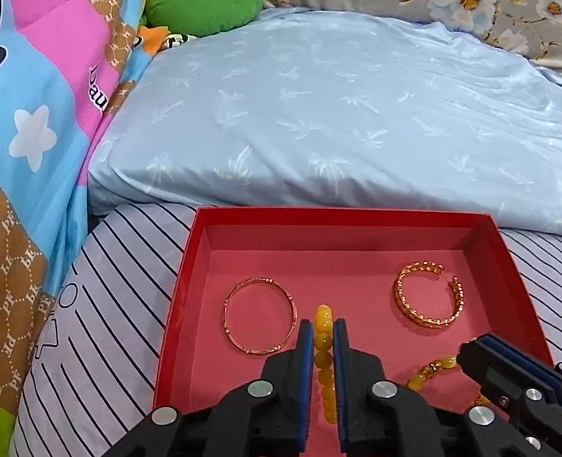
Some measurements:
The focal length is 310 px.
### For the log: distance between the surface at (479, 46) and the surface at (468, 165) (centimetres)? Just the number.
71.1

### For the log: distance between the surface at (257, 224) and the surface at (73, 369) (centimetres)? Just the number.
19.2

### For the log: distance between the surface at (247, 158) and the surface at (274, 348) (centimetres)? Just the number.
17.3

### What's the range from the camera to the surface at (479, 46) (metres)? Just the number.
0.676

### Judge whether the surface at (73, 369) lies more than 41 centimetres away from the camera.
nope

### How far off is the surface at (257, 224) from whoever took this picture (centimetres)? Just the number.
24.0

